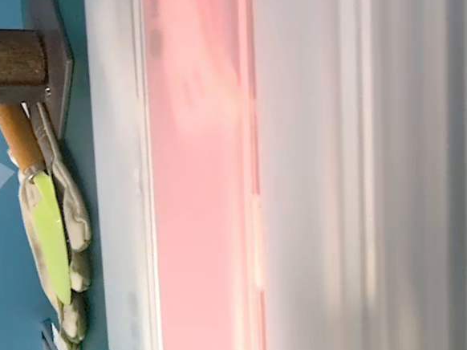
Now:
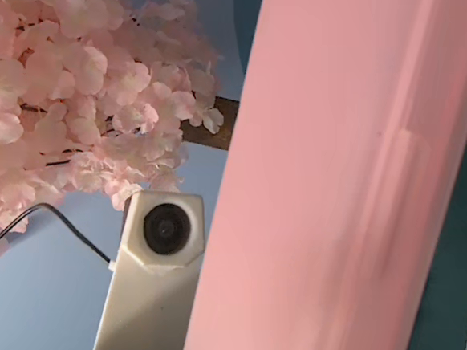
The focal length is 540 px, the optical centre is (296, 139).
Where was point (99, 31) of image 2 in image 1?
out of view
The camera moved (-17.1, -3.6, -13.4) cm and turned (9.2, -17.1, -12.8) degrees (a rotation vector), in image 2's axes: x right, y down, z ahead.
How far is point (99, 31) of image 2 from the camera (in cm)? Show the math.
Same point in image 1: out of view, so can't triangulate
Depth ~ 44.7 cm
